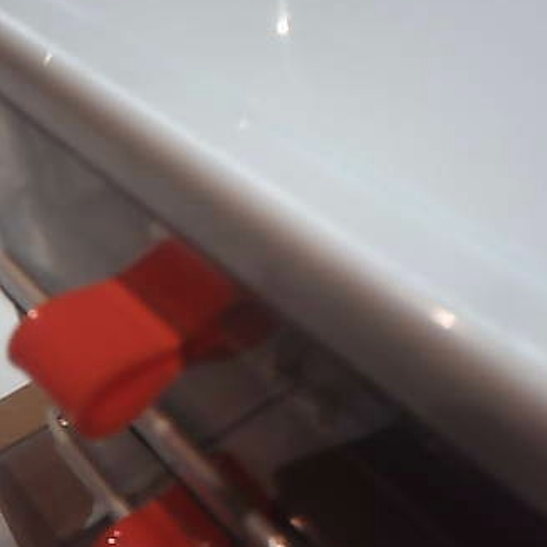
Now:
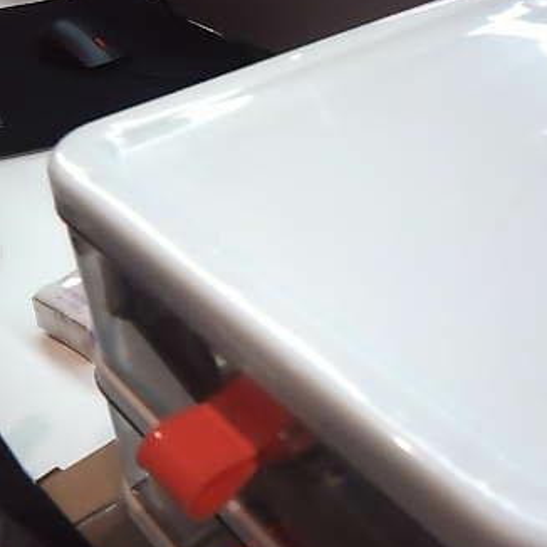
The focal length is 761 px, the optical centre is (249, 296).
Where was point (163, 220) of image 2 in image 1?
[50, 16]
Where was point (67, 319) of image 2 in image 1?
hidden
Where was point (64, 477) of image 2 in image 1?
out of view
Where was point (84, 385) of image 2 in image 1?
hidden
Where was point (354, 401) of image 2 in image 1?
[316, 232]
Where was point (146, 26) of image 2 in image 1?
out of view
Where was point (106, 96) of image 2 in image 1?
hidden
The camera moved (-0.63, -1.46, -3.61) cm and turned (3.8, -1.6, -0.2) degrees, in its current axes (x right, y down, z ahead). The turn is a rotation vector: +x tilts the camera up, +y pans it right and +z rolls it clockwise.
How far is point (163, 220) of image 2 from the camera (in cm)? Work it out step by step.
In image 1: (50, 16)
Lens distortion: small
Corrected for the turn = (50, 16) rotated by (-3.8, 1.6, 0.2) degrees = (77, 73)
Shift in y = 73 - 220 = -147 px
Pixels from centre = 73 - 296 = -223 px
Depth = (focal length · move down - pixels from centre · move ahead) / shift = (761 · (-1.46) - (-223) · (-3.61)) / (-147) = (-1111.06 - 805.03) / (-147) = -1916.09 / (-147) = 13.0 cm
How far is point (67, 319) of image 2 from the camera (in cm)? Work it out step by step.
In image 1: hidden, so can't triangulate
Depth ≈ 46.2 cm
